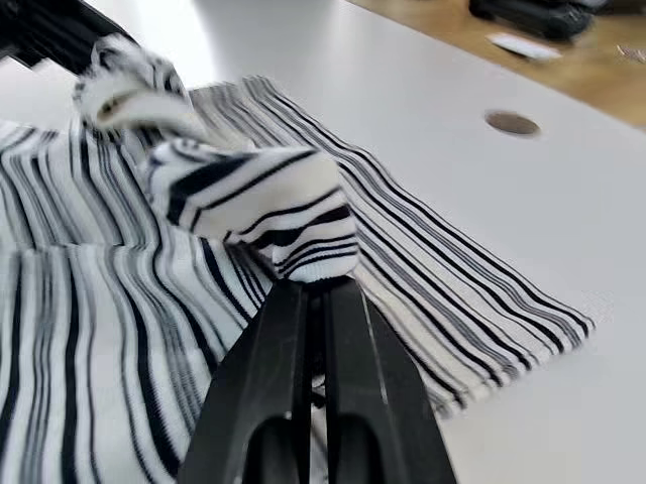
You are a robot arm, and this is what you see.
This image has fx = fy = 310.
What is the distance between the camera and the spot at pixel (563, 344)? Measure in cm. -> Roughly 14.8 centimetres from the viewpoint.
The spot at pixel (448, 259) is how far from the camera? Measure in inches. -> The depth is 6.9 inches.
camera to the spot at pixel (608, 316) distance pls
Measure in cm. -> 16.2 centimetres, roughly.
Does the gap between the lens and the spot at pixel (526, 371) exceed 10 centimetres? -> Yes
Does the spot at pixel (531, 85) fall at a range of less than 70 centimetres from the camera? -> Yes
